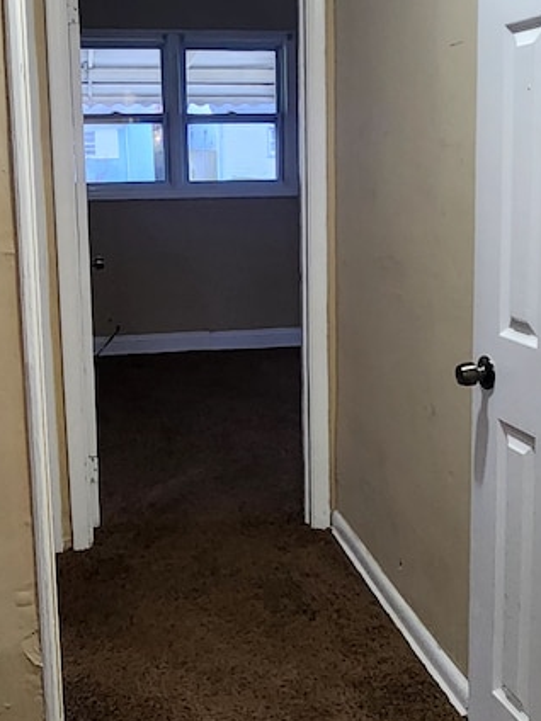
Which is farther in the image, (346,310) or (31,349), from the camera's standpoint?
(346,310)

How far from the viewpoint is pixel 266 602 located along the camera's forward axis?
2973 millimetres

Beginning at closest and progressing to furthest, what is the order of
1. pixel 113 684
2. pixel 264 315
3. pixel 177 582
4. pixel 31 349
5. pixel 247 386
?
pixel 31 349 → pixel 113 684 → pixel 177 582 → pixel 247 386 → pixel 264 315

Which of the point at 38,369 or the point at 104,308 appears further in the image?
the point at 104,308

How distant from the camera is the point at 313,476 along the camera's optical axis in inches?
138

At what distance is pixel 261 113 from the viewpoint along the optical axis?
267 inches

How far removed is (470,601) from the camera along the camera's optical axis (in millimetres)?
2267

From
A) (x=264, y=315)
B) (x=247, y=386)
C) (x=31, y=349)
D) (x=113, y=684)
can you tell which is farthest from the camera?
(x=264, y=315)

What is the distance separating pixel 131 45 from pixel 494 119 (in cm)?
490

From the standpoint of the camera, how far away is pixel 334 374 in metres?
3.42

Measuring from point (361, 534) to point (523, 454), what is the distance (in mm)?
1301

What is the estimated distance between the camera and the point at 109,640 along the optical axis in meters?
2.76

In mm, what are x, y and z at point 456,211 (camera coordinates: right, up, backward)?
(417, 334, -2260)

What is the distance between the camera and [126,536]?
3.49 meters

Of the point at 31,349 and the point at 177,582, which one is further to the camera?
the point at 177,582

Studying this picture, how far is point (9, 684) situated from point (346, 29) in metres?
2.11

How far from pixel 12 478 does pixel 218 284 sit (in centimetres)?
477

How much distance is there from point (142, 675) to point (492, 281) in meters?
1.34

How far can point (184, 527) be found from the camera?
3558 mm

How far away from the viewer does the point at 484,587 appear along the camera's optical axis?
84.5 inches

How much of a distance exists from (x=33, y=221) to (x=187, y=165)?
482 cm

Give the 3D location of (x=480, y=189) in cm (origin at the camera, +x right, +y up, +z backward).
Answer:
(43, 35, -207)

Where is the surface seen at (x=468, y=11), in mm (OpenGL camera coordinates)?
(422, 745, -2140)
